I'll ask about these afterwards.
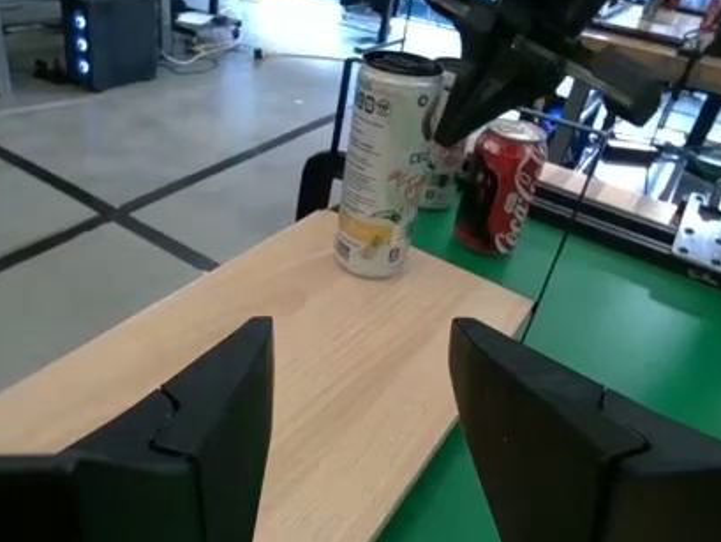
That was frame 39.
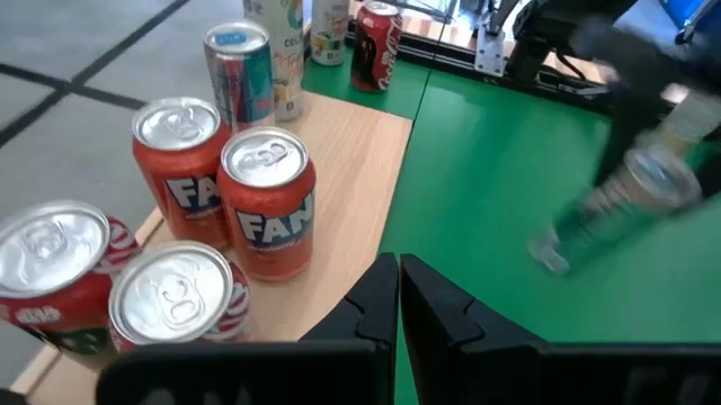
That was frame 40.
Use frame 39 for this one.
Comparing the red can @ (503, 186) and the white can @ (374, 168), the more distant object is the red can.
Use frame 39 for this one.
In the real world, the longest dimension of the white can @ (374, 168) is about 7 inches.
